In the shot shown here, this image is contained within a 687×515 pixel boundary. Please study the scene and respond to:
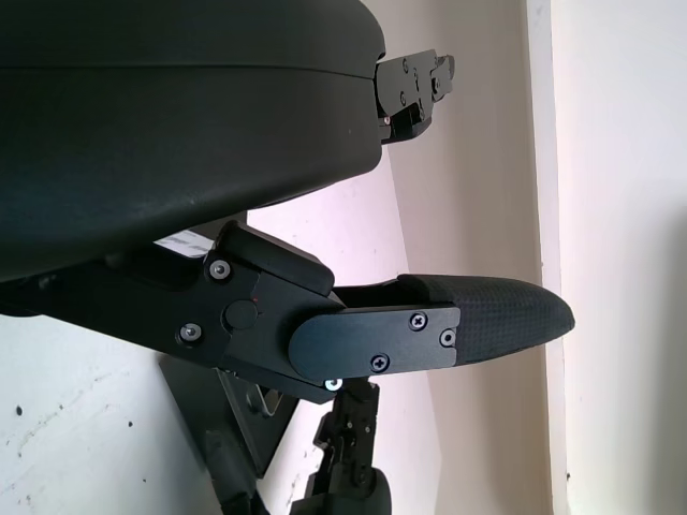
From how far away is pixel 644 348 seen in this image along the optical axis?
442 mm

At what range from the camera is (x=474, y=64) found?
41.8cm

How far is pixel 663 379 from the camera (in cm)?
44.6

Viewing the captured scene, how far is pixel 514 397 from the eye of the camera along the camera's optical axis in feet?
1.736

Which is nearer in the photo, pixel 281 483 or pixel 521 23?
pixel 281 483

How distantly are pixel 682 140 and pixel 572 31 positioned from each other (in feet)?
0.449

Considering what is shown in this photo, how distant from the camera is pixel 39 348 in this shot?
0.512 feet

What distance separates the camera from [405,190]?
489 mm

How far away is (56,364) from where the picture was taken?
0.161 meters

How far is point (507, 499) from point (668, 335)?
1.065 ft

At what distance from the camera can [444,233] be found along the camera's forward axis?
488 millimetres

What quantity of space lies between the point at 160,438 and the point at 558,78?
424mm

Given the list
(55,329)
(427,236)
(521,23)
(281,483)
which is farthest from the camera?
(427,236)

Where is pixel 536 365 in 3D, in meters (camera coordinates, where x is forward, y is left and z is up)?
(0.503, -0.232, -0.134)

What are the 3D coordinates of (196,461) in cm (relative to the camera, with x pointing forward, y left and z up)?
(22.2, 7.8, -11.1)

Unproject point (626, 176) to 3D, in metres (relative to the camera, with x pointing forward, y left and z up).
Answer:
(0.394, -0.268, 0.073)

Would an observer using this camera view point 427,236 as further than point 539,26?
Yes

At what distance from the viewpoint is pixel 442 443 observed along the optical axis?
0.595 metres

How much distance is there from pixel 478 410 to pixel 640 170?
0.345 metres

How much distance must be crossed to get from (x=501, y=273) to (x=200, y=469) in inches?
14.73

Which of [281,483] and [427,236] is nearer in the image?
[281,483]

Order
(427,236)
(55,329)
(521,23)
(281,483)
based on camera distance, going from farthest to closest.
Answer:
1. (427,236)
2. (521,23)
3. (281,483)
4. (55,329)

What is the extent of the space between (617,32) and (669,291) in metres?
0.251
